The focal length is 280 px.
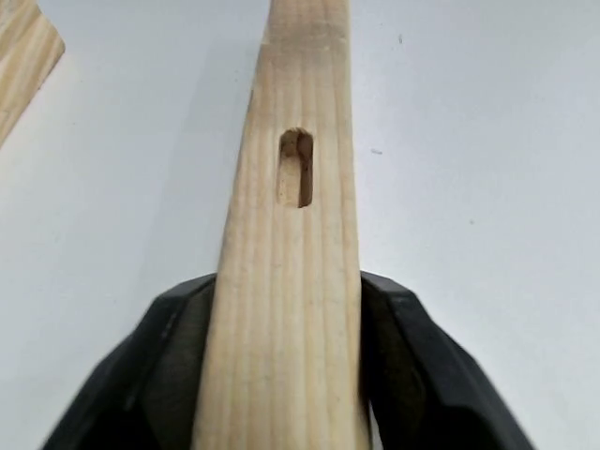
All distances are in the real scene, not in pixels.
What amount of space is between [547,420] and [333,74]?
0.140 metres

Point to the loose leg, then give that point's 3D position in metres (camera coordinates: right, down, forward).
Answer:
[292,95], at (-0.002, -0.057, 0.107)

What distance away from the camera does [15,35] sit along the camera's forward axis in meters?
0.140

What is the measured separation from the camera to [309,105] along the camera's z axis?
0.105m

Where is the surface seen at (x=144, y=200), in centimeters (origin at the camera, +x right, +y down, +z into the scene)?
(-6.6, -2.1, 12.4)

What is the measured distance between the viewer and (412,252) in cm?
11.2

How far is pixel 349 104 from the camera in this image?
0.105 metres

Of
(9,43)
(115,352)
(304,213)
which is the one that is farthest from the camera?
(9,43)

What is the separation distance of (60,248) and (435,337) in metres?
0.137

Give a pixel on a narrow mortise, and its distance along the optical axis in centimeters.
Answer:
[297, 167], 10.3 centimeters

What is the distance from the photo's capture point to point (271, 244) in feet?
0.273

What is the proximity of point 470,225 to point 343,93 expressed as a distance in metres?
0.073

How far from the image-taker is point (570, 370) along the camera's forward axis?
94 millimetres

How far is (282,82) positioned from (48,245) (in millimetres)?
114

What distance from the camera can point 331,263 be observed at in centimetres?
8.0

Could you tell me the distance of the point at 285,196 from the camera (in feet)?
0.320

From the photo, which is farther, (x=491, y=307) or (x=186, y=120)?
(x=186, y=120)

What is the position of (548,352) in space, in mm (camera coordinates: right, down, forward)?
(86, 36, 96)

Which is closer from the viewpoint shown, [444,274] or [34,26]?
[444,274]
